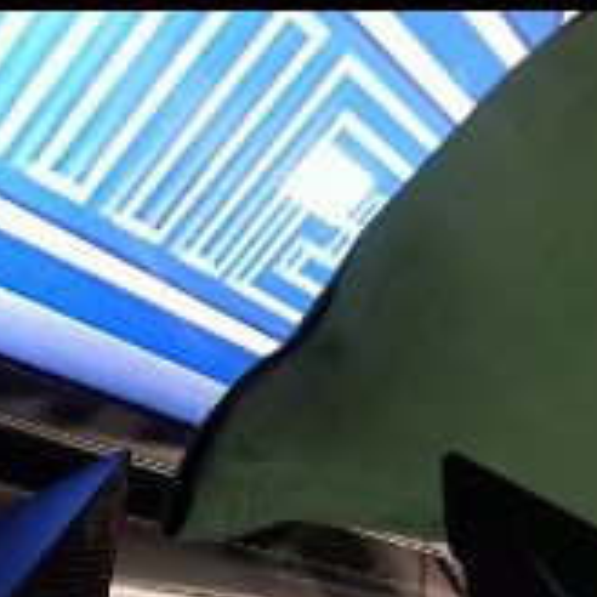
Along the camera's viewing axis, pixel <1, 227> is 15 cm out.
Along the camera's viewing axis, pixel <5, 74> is 14 cm out.
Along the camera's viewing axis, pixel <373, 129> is 18 cm out.
